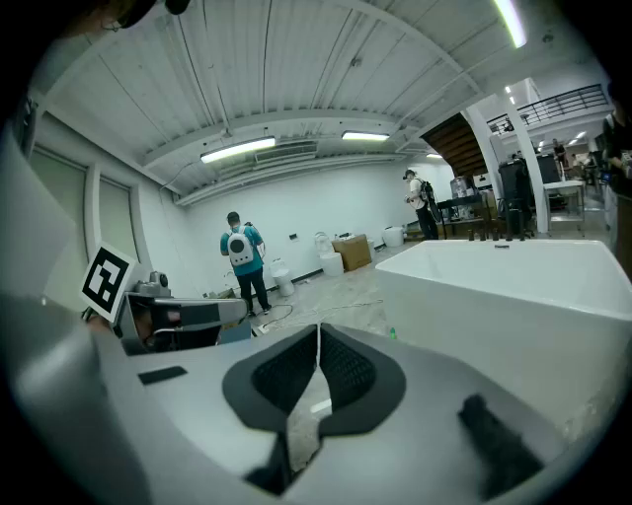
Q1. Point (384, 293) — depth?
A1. Approximately 43.9in.

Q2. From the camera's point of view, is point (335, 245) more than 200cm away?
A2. yes

